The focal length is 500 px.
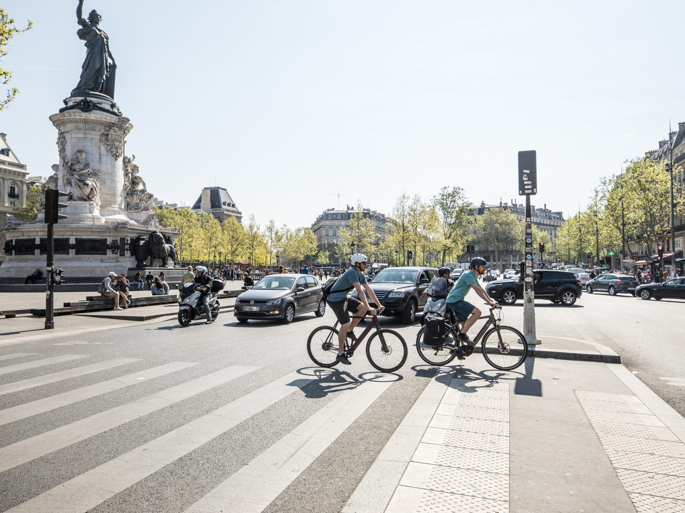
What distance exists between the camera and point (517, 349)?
7.56m

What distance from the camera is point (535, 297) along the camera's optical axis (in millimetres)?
24822

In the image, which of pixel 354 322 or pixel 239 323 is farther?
pixel 239 323

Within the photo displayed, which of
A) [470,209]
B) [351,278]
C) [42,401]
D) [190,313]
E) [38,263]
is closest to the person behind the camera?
[42,401]

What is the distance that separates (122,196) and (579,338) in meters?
31.3

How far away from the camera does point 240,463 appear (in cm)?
392

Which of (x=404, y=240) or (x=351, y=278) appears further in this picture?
(x=404, y=240)

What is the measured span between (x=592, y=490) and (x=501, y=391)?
2.90 m

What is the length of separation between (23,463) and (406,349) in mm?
4859

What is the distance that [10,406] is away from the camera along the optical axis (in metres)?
5.54

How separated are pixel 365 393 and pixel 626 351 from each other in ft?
20.6

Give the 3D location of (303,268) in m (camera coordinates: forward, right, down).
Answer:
(39.81, -3.10, 0.95)

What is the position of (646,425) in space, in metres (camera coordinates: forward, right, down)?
(4.83, 3.02, 1.68)

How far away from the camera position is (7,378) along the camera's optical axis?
6903mm

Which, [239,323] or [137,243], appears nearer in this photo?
[239,323]

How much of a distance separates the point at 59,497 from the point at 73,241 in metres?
30.0

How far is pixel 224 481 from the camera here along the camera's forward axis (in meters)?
3.60

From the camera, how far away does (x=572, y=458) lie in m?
3.95

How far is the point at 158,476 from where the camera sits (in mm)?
3687

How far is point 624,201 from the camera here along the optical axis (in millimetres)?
45850

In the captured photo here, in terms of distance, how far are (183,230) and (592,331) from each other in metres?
63.7

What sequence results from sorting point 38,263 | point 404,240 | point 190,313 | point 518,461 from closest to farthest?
point 518,461 < point 190,313 < point 38,263 < point 404,240

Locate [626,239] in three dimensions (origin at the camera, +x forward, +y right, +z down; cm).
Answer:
(5070, 2951, -178)
